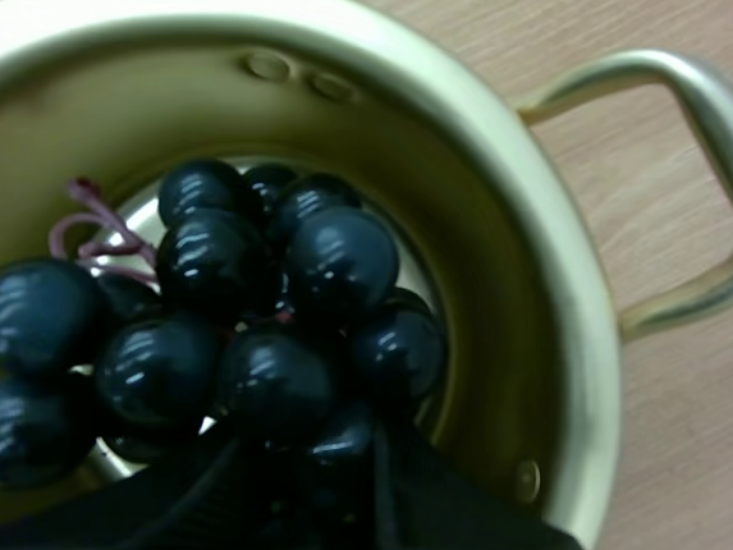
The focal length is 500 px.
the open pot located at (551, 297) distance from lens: 96 millimetres
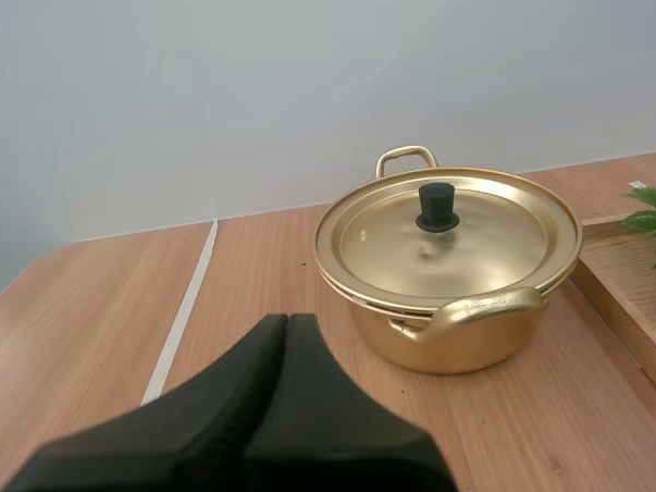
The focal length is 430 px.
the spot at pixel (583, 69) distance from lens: 423 millimetres
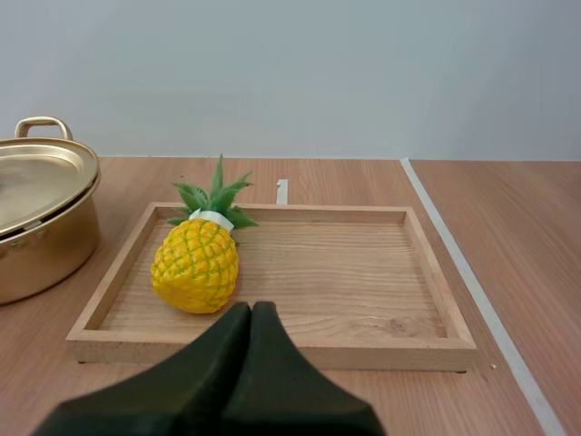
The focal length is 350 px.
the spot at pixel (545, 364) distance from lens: 236 millimetres
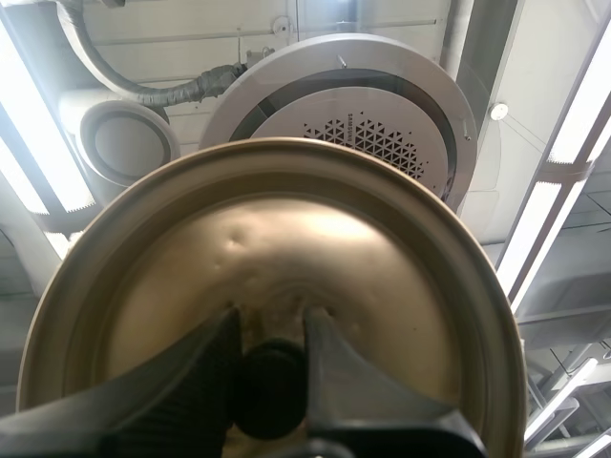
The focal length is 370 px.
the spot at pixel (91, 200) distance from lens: 1207 millimetres
